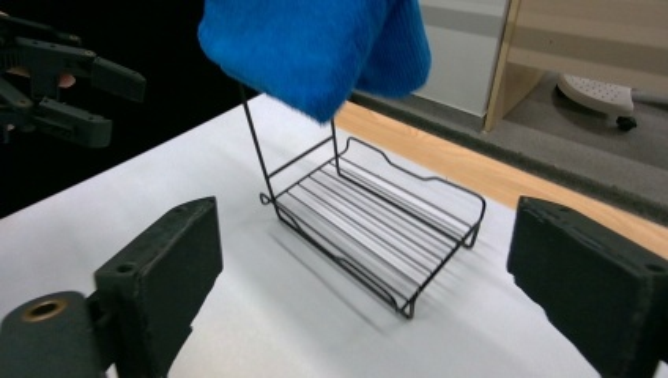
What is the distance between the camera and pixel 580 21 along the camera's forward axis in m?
1.096

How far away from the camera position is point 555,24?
3.766 ft

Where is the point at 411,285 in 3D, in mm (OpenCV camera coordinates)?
(77, 96, 336)

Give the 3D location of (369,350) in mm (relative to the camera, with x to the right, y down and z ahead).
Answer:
(31, 140, 295)

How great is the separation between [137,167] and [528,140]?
4.816ft

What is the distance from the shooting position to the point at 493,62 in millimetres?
1322

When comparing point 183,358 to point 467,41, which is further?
point 467,41

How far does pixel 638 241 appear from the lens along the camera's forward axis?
1.199 ft

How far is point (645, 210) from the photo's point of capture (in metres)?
1.114

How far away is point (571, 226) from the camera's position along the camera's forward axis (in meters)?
0.076

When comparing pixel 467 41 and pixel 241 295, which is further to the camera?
pixel 467 41

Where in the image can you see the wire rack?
[378, 229]

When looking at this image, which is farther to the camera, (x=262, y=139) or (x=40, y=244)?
(x=262, y=139)

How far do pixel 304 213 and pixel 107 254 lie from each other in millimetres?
239

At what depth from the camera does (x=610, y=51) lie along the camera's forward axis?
1.079 meters

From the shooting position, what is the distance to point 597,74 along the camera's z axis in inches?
44.74

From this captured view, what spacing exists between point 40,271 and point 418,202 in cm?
45.3

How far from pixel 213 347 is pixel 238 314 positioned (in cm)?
3.6
